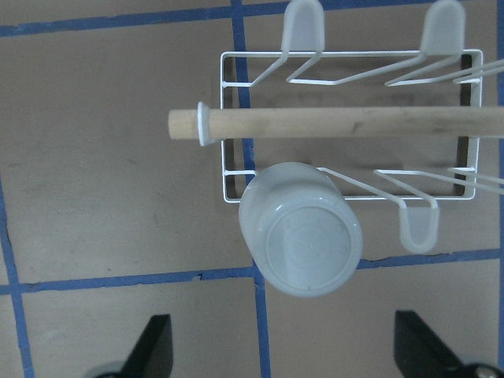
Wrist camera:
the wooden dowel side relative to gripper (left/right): right
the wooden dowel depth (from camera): 16 cm
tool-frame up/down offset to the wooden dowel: up by 9 cm
